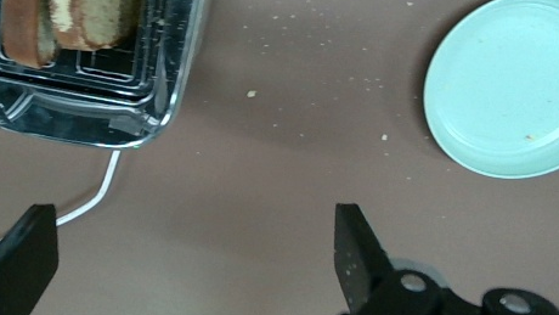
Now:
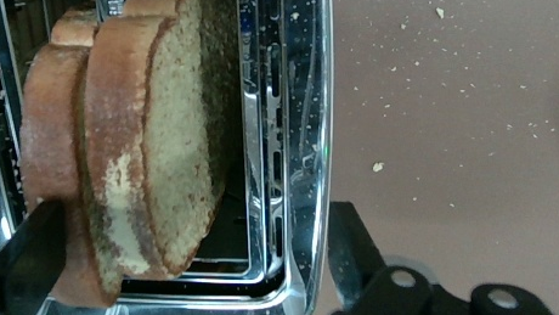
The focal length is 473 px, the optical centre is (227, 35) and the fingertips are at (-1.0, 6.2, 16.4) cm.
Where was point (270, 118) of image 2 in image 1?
out of view
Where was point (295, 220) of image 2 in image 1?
[169, 45]
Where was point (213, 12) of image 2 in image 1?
out of view
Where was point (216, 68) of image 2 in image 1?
out of view
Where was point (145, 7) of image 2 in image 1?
out of view
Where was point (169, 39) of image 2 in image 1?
out of view
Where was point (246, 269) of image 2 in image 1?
[129, 78]
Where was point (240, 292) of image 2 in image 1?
[122, 96]
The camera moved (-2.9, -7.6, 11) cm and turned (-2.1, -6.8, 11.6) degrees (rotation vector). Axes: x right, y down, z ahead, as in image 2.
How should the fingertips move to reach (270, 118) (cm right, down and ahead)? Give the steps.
In image 1: out of view, so can't triangulate
Depth: about 17.7 cm
Right of the camera = (x - centre x) * depth / focal length = (270 - 227) * 17.7 / 473 = 1.6 cm
Down from the camera = (y - centre y) * depth / focal length = (118 - 35) * 17.7 / 473 = 3.1 cm
Offset = (right, down, depth) - fingertips = (1.6, 3.1, 17.7) - (-1.0, 6.2, 16.4) = (2.6, -3.1, 1.3) cm
Between the fingers? no
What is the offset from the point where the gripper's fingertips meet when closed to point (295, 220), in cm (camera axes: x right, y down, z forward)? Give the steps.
In image 1: (169, 45)
Lens distortion: small
Without the rotation = (169, 45) rotated by (2.1, 6.8, -11.6) degrees = (226, 33)
Shift in y = 33 - 220 = -187 px
Pixels from centre = 33 - 35 = -2 px
Depth = (focal length * move down - pixels from centre * move ahead) / shift = (473 * (-7.6) - (-2) * 11) / (-187) = (-3594.8 - (-22)) / (-187) = -3572.8 / (-187) = 19.1 cm
Right of the camera = (x - centre x) * depth / focal length = (295 - 227) * 19.1 / 473 = 2.7 cm
Down from the camera = (y - centre y) * depth / focal length = (220 - 35) * 19.1 / 473 = 7.5 cm
Offset = (right, down, depth) - fingertips = (2.7, 7.5, 19.1) - (-1.0, 6.2, 16.4) = (3.7, 1.3, 2.7) cm
Between the fingers? no
